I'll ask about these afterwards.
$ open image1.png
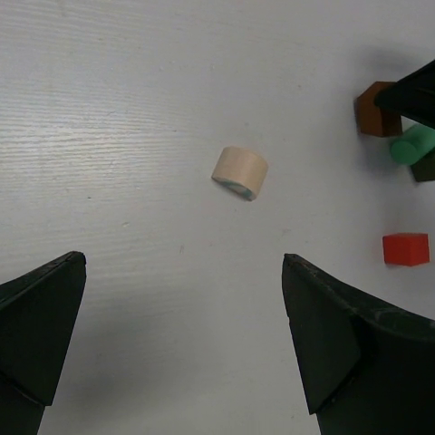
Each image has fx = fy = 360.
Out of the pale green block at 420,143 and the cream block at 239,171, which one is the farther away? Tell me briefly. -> The pale green block is further.
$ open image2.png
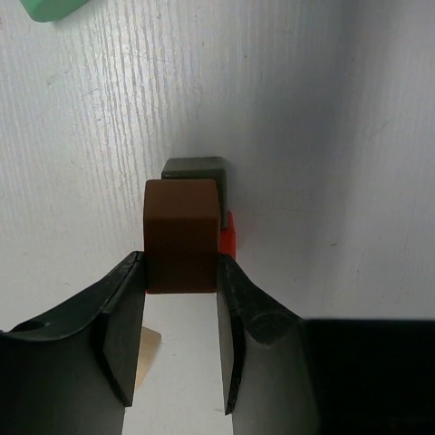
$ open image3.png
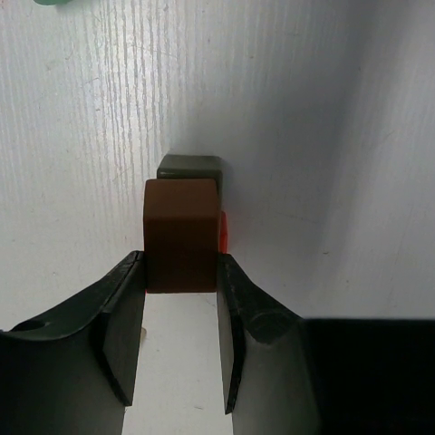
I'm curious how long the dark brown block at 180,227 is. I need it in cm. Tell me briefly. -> Somewhere around 4.8 centimeters.
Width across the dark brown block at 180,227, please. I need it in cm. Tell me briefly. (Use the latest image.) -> Approximately 2.9 centimeters.
